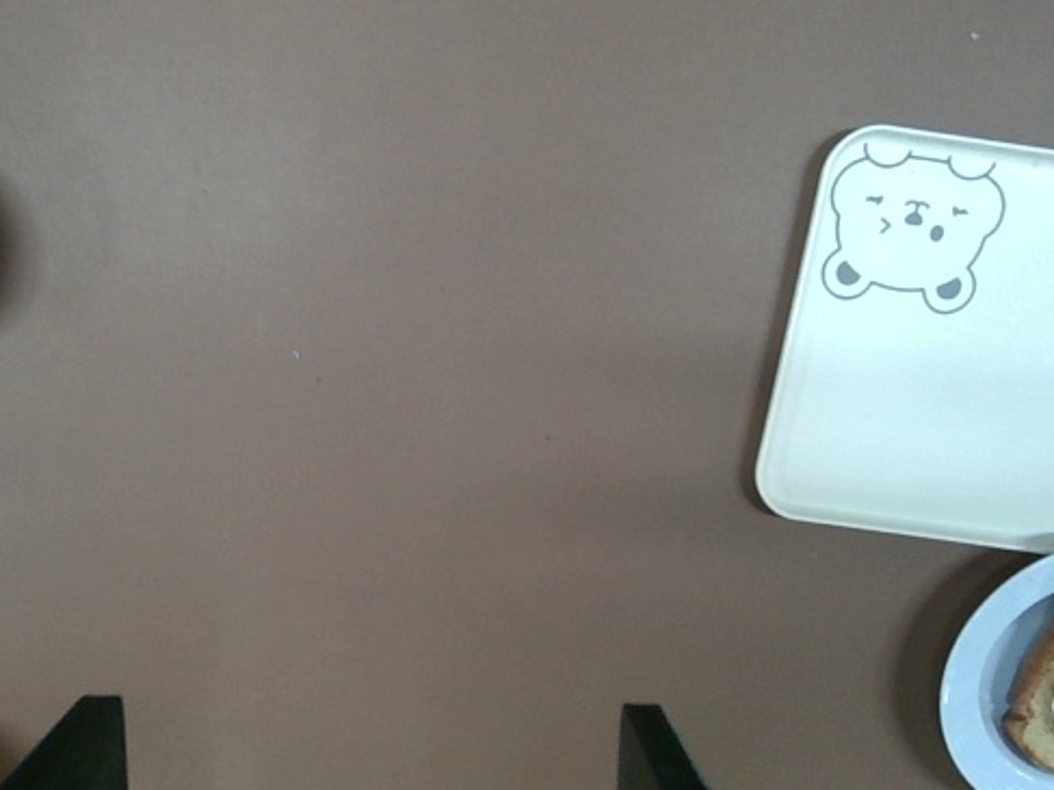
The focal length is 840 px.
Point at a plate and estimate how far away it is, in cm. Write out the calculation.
Location: (942, 397)
Endpoints: (929, 535), (984, 141)
Size in pixels = sqrt((984 - 929)**2 + (535 - 141)**2) = 398 px
Physical size ~ 26.8 cm
Depth = focal length * physical size / size in pixels = 840 * 26.8 / 398 = 56.6 cm
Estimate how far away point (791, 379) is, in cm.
57.3
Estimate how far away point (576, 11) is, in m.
0.53
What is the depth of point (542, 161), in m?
0.55
